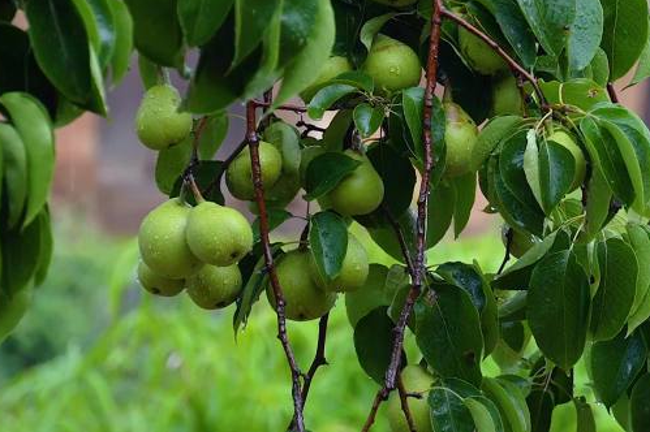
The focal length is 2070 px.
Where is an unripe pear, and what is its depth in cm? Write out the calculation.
Pixel: (167, 241)
Endpoints: (163, 203), (173, 277)
Apparent span = sqrt((173 - 163)^2 + (277 - 203)^2) = 75 px
Real span ≈ 5.1 cm
Depth = focal length * real span / apparent span = 2070 * 5.1 / 75 = 140.8 cm
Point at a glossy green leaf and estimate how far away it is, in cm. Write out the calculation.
Pixel: (34, 146)
Endpoints: (25, 94), (43, 207)
Apparent span = sqrt((43 - 25)^2 + (207 - 94)^2) = 114 px
Real span ≈ 6.7 cm
Depth = focal length * real span / apparent span = 2070 * 6.7 / 114 = 121.7 cm
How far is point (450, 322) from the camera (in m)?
1.49
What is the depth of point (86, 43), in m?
1.24
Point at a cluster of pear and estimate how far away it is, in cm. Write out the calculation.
Pixel: (194, 251)
Endpoints: (138, 240), (242, 256)
Apparent span = sqrt((242 - 138)^2 + (256 - 240)^2) = 105 px
Real span ≈ 7.2 cm
Depth = focal length * real span / apparent span = 2070 * 7.2 / 105 = 141.9 cm
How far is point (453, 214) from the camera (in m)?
1.63
